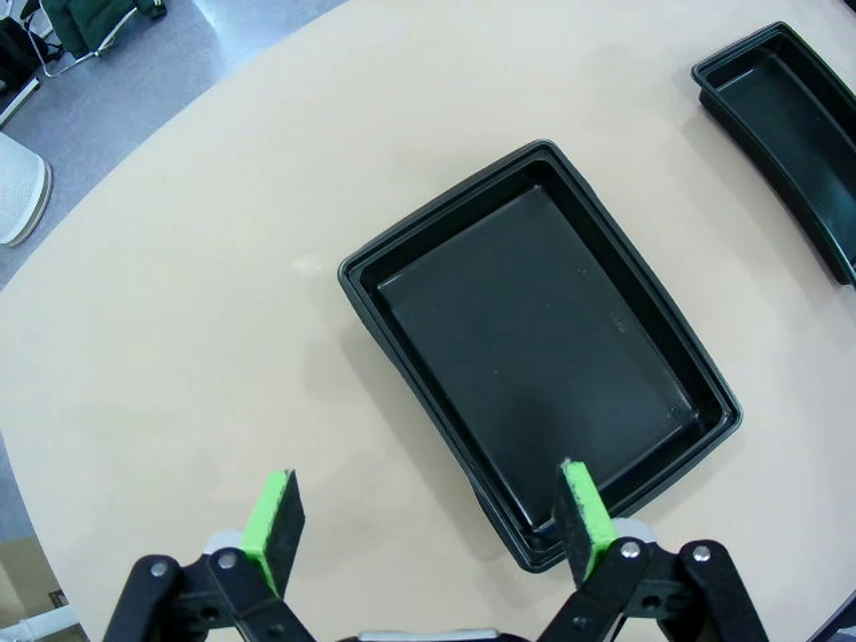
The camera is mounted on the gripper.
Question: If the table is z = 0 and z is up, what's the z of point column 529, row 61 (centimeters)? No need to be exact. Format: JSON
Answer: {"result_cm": 0}

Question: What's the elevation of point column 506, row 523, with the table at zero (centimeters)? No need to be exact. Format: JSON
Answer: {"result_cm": 3}

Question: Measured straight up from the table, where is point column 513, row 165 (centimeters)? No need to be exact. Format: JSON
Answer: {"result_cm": 3}

